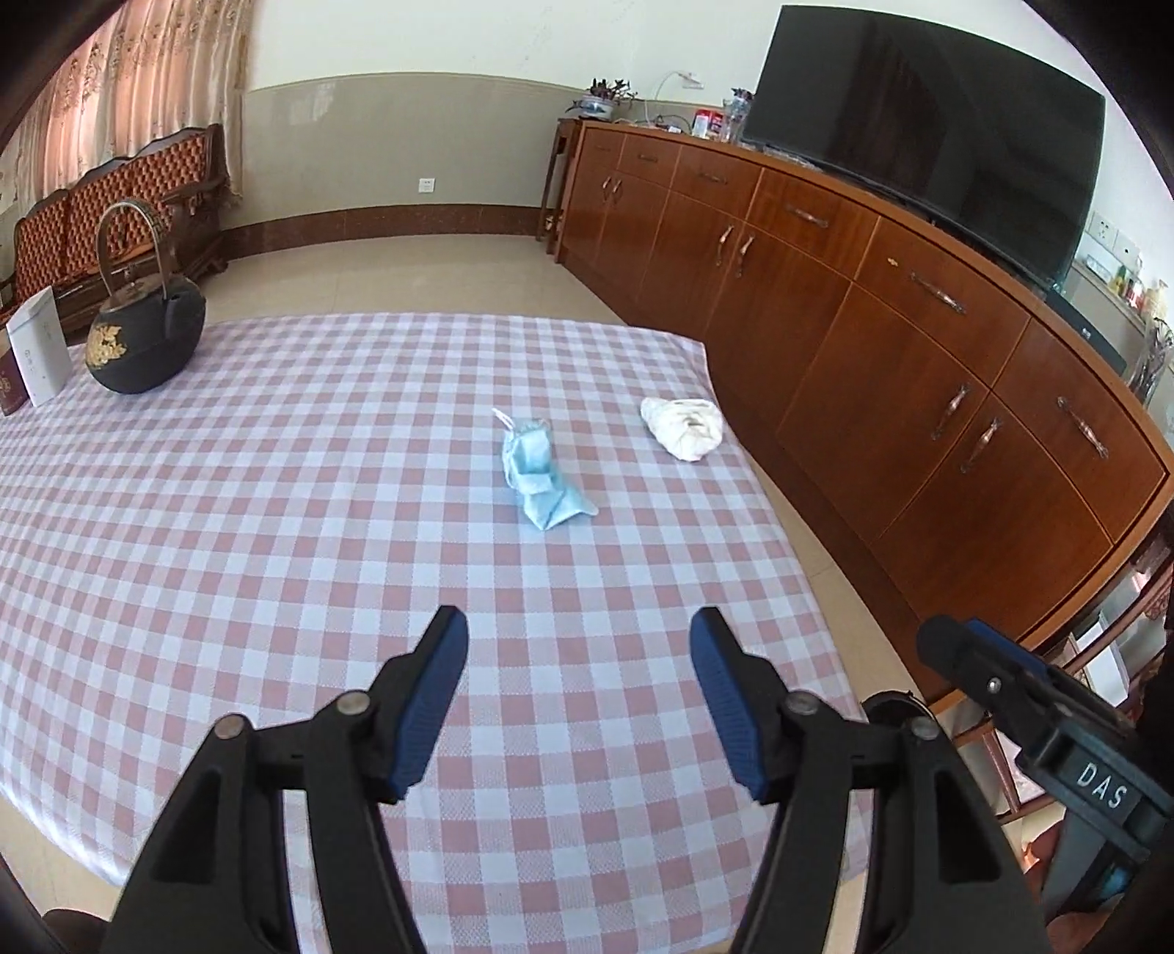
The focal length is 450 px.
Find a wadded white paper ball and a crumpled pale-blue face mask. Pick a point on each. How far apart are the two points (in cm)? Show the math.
Wadded white paper ball: pixel (684, 428), depth ≈ 31.3 cm
Crumpled pale-blue face mask: pixel (540, 478), depth ≈ 24.6 cm
Difference across the image ≈ 10.6 cm
Depth difference = 31.3 - 24.6 = 6.7 cm
Straight-line distance = √(difference across the image² + depth difference²) = √(10.6² + 6.7²) = 12.5 cm
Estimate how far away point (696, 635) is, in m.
0.108
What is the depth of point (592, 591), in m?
0.235
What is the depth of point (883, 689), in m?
0.710
